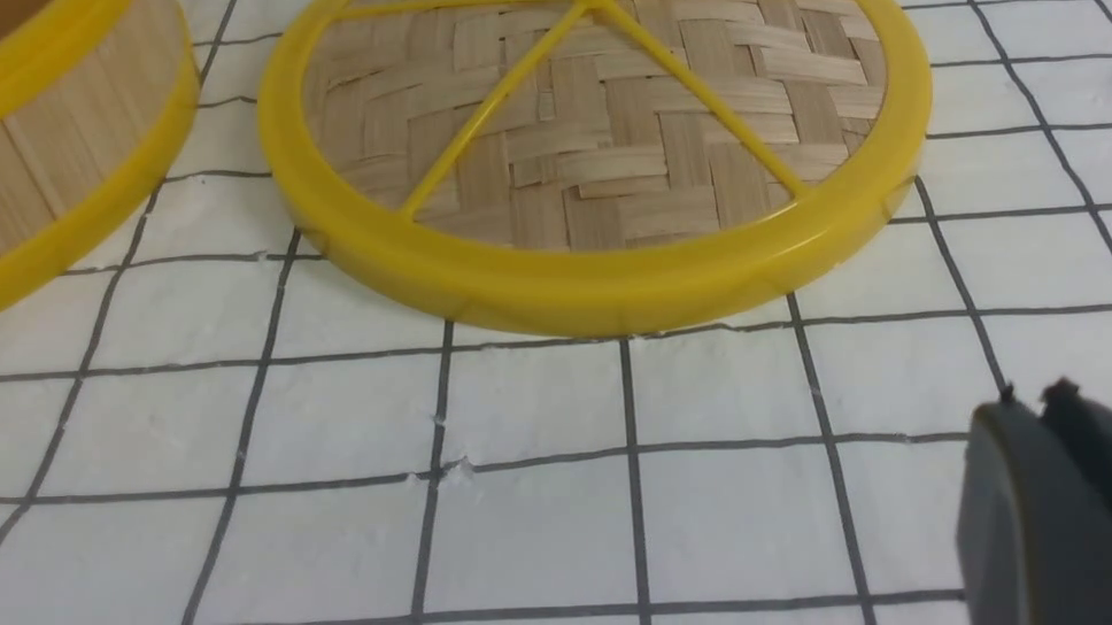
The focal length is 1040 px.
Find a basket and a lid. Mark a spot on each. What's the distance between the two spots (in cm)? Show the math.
Basket: pixel (20, 153), depth ~ 29.0 cm
Lid: pixel (594, 108), depth ~ 31.4 cm
Difference across the image ~ 15.9 cm
Depth difference = 31.4 - 29.0 = 2.4 cm
Straight-line distance = sqrt(difference across the image**2 + depth difference**2) = sqrt(15.9**2 + 2.4**2) = 16.1 cm
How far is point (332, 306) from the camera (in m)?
0.30
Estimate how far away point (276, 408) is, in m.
0.28
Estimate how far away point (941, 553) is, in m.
0.24
